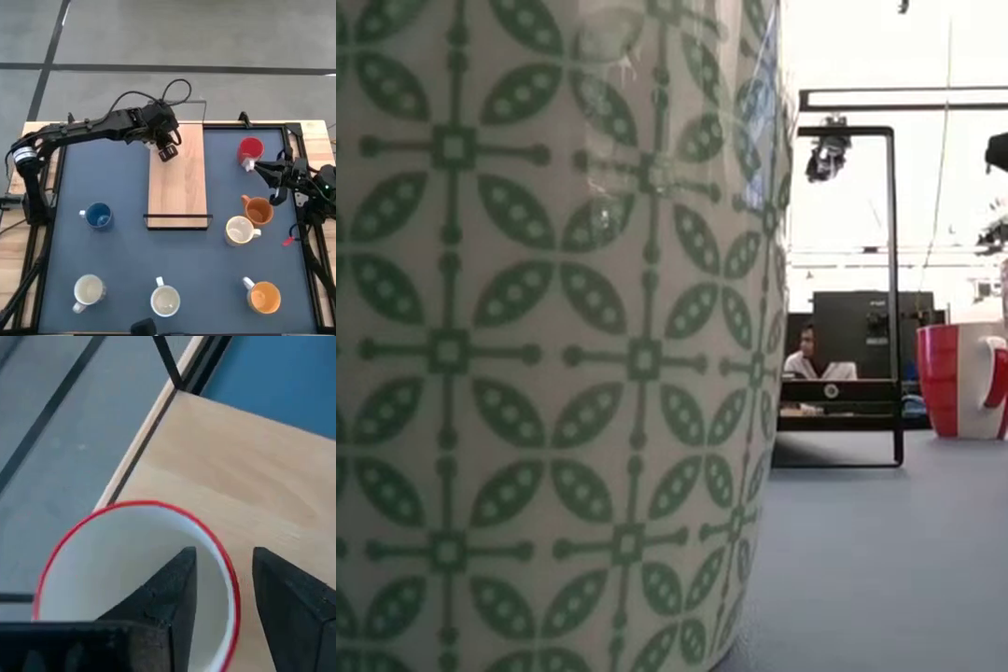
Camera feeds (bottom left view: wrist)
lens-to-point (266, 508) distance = 21.7 cm
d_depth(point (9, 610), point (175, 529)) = 119.8 cm
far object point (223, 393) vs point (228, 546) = Point (223, 393)
